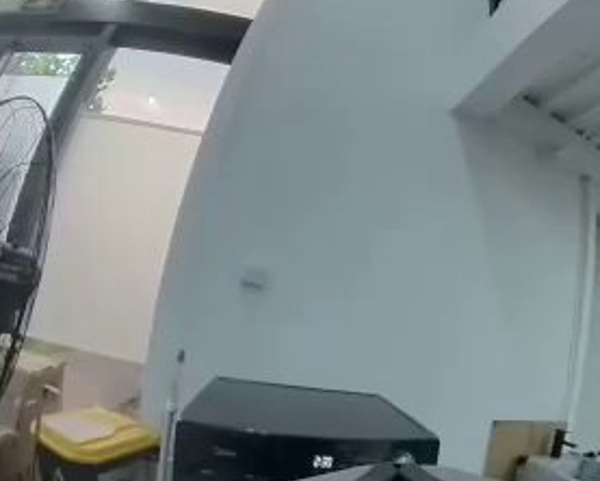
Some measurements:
Pixel (144, 128) lies at roughly 6 ft from the camera.
Between pixel (362, 232) and pixel (408, 152), the distance is 2 ft.
The distance from the camera to pixel (408, 152) comes out to 5 ft.
The distance from the camera to pixel (434, 79) comes out to 6 ft.
From pixel (434, 79) to pixel (371, 209) it is 3 ft.
Pixel (458, 189) appears at a camera distance of 5 ft.
